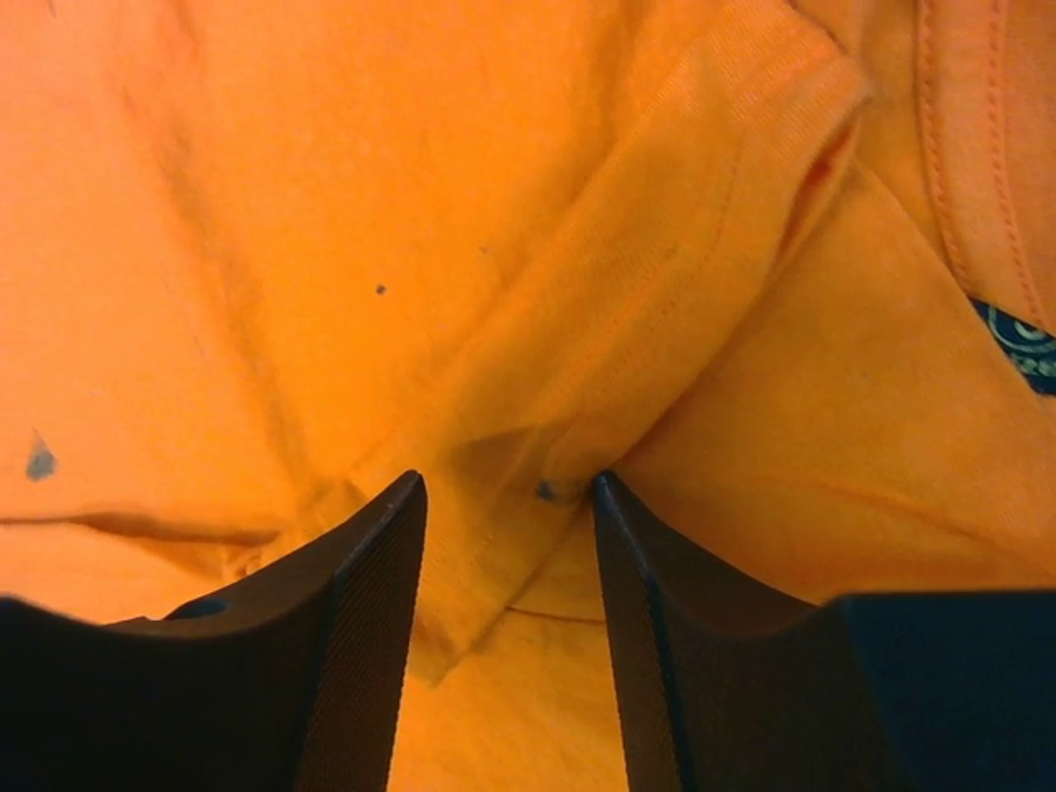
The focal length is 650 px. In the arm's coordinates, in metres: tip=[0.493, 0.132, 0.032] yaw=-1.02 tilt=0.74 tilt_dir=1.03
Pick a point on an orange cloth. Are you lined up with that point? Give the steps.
Orange cloth: pixel (492, 248)
Where the gripper would land, going straight down: (517, 476)
Gap right in the image: about -0.007 m
Gap up in the image: about 0.054 m
Image right, in the arm's axes = (cos(yaw), sin(yaw)) = (cos(-1.02), sin(-1.02)) = (0.523, -0.852)
Image up, in the arm's axes = (-sin(yaw), cos(yaw)) = (0.852, 0.523)
Move = gap right * image right + gap up * image up = -0.007 * (0.523, -0.852) + 0.054 * (0.852, 0.523) = (0.042, 0.034) m
New position = tip + move = (0.493, 0.132) + (0.042, 0.034) = (0.535, 0.166) m
Distance to move = sqrt(0.042^2 + 0.034^2) = 0.054 m
Lined up (within 0.02 m)? 0.054 >= 0.02, so no
